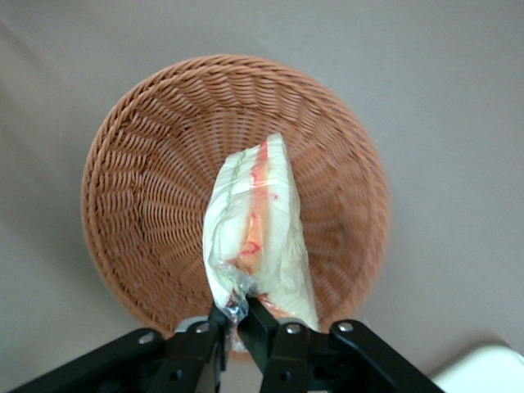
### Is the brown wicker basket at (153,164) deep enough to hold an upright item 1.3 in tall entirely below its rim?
Yes.

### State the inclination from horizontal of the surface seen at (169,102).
60°.

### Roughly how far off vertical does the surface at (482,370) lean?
88°.

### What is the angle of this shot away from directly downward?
13°.

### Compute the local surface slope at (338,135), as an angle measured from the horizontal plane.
64°.

